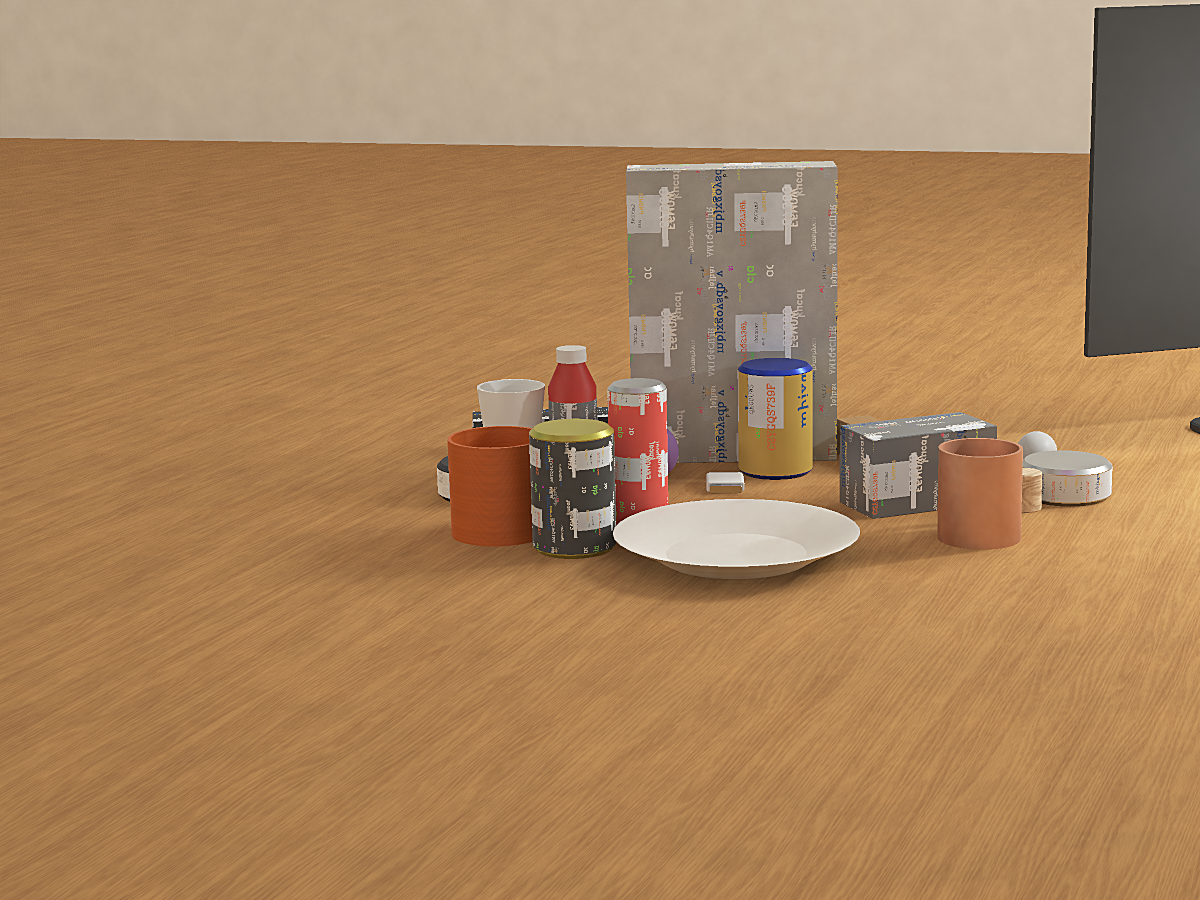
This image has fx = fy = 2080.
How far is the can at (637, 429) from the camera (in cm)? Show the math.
Actual span ~ 12.0 cm
Endpoints: (636, 378), (640, 511)
Span in pixels = sqrt((640 - 636)**2 + (511 - 378)**2) = 133 px
Distance from the camera = focal length * actual span / span in pixels = 2080 * 12.0 / 133 = 187.7 cm
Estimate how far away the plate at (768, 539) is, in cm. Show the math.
Actual span ~ 20.7 cm
Endpoints: (614, 539), (857, 539)
Span in pixels = 857 - 614 = 243 px
Distance from the camera = focal length * actual span / span in pixels = 2080 * 20.7 / 243 = 177.2 cm
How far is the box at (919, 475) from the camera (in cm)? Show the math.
Actual span ~ 9.1 cm
Endpoints: (913, 417), (923, 511)
Span in pixels = sqrt((923 - 913)**2 + (511 - 417)**2) = 95 px
Distance from the camera = focal length * actual span / span in pixels = 2080 * 9.1 / 95 = 199.2 cm
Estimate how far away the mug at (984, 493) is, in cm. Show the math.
Actual span ~ 7.1 cm
Endpoints: (938, 493), (1021, 494)
Span in pixels = sqrt((1021 - 938)**2 + (494 - 493)**2) = 83 px
Distance from the camera = focal length * actual span / span in pixels = 2080 * 7.1 / 83 = 177.9 cm
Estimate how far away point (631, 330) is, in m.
2.10
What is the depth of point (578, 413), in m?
2.07
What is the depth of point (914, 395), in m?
2.42
